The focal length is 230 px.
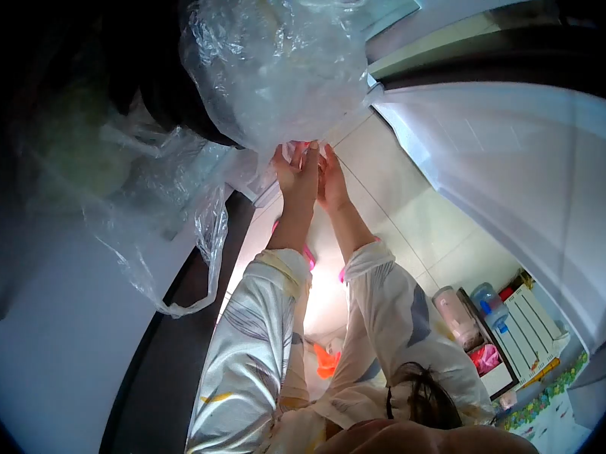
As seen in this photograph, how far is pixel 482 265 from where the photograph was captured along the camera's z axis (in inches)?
41.35

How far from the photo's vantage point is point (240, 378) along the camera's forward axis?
0.713ft

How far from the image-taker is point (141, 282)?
14.5 centimetres

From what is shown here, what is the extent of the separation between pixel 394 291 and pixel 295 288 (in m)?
0.16

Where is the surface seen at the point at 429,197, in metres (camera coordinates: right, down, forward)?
(0.533, -0.124, 0.876)

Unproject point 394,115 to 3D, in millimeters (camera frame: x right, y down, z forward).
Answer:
(281, -338, 612)

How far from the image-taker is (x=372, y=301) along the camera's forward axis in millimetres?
351

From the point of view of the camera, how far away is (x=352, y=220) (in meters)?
0.41

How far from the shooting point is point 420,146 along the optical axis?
26.01 inches

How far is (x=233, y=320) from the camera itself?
256mm

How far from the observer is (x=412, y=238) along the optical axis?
0.97 meters

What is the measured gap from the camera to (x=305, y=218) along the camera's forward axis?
0.34 m

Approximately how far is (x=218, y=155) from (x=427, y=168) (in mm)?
728

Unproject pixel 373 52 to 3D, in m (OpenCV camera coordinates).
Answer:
(0.153, -0.373, 0.376)
